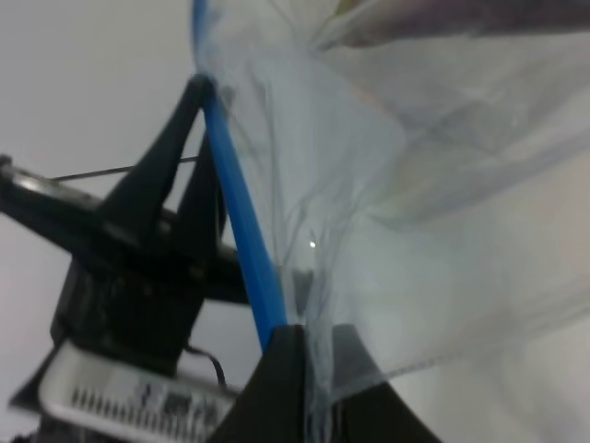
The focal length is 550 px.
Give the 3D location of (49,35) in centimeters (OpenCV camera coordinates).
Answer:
(-21.0, -16.3, 48.4)

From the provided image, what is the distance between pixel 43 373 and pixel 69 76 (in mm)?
438

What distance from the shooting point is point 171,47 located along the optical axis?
475 mm

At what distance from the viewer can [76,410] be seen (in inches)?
3.81

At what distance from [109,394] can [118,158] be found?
0.389 meters

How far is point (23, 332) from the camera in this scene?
1.635 ft

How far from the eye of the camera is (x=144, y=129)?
475 millimetres

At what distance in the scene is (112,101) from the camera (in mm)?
477

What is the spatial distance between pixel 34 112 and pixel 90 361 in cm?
43.7

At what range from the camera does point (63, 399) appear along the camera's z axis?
92 mm

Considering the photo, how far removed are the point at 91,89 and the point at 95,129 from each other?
0.035 metres

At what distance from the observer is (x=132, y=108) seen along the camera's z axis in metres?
0.476

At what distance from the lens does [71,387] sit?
0.095 m

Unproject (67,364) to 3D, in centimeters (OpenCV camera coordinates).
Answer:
(-4.0, 2.5, 9.9)

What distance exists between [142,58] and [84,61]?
0.050 m

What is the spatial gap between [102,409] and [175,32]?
423 millimetres

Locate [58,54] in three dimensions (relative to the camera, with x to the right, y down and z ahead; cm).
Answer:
(-20.1, -14.6, 48.1)

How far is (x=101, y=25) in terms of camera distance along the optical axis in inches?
18.99
